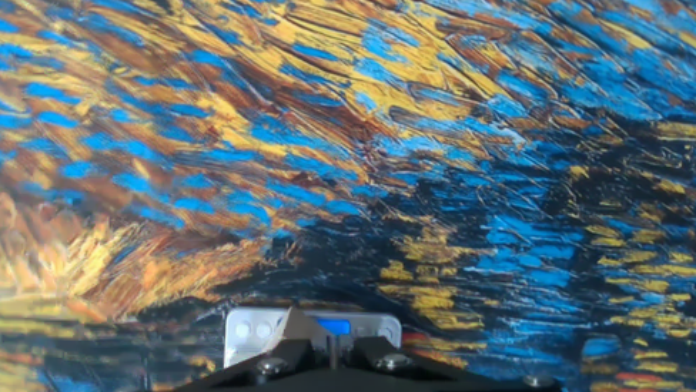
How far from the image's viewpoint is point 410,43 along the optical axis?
1.229 feet

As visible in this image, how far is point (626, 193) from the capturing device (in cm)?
38.4

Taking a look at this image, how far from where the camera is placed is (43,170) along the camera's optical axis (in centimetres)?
38.4

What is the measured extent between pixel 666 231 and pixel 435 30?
182mm

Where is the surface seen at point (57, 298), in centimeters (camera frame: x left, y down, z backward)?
(17.5, 6.2, -39.3)

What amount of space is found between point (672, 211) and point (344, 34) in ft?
0.724

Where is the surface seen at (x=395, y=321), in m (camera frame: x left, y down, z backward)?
(-0.028, 0.075, -0.387)

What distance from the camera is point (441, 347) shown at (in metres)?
0.393

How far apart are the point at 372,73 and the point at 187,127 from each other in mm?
115

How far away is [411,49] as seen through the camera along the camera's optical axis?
37.5 cm

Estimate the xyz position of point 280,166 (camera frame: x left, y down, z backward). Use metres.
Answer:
(0.041, -0.018, -0.384)

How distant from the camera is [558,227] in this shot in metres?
0.387

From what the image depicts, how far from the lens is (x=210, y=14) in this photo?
374 millimetres

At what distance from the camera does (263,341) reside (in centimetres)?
38.3

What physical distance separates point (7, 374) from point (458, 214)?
0.291m

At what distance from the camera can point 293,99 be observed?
37.9 centimetres

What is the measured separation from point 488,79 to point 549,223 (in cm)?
9.3

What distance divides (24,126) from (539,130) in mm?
305
